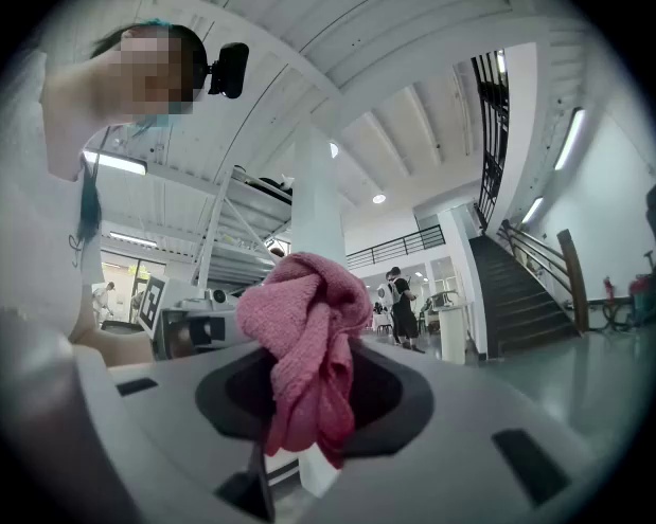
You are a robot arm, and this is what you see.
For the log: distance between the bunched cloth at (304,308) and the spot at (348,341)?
~0.033 m
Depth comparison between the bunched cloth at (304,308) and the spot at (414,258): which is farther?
The spot at (414,258)
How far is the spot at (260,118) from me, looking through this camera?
~1.149 m
